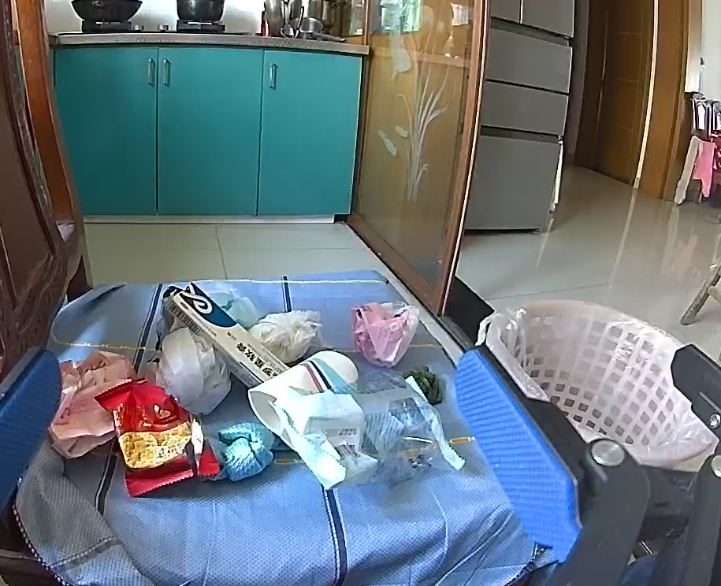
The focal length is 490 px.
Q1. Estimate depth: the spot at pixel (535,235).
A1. about 239.0 cm

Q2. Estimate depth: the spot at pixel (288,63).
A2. about 174.1 cm

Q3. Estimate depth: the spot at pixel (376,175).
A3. about 188.8 cm

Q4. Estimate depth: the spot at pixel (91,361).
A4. about 37.5 cm

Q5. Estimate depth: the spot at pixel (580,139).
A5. about 462.2 cm

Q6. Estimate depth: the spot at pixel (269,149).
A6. about 187.6 cm

